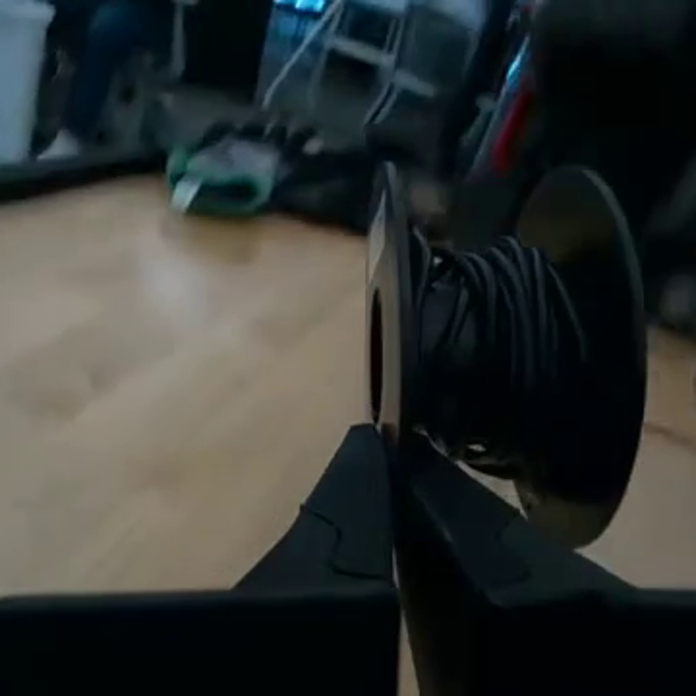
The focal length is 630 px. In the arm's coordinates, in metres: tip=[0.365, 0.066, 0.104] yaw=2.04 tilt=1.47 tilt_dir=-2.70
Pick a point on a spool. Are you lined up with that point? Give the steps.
Spool: at (499, 358)
Spot straight below the gripper: (396, 462)
Error right in the image ≈ 0.015 m
Error up in the image ≈ 0.016 m
Image right, in the arm's axes = (cos(yaw), sin(yaw)) = (cos(2.04), sin(2.04)) = (-0.452, 0.892)
Image up, in the arm's axes = (-sin(yaw), cos(yaw)) = (-0.892, -0.452)
Move = error right · image right + error up · image up = 0.015 · (-0.452, 0.892) + 0.016 · (-0.892, -0.452) = (-0.021, 0.006) m
Target = tip + move = (0.365, 0.066) + (-0.021, 0.006) = (0.344, 0.072) m
Distance to move = √((-0.021)² + 0.006²) = 0.022 m
Lined up (within 0.02 m)? 0.022 ≥ 0.02, so no
